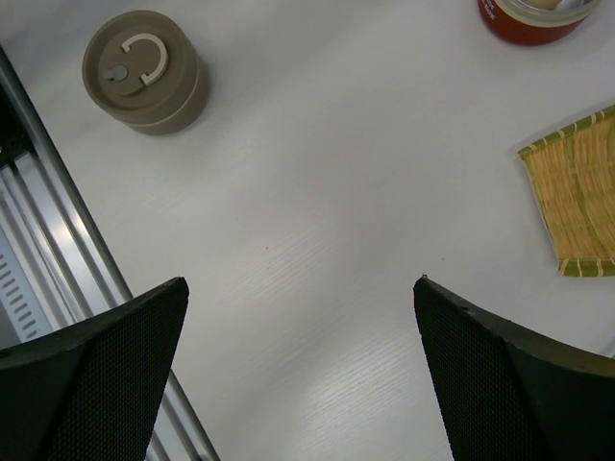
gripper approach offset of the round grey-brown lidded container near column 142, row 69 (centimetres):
29
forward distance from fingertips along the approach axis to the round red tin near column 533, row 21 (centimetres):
30
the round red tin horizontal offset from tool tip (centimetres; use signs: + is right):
+22
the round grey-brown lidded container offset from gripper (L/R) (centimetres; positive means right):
-16
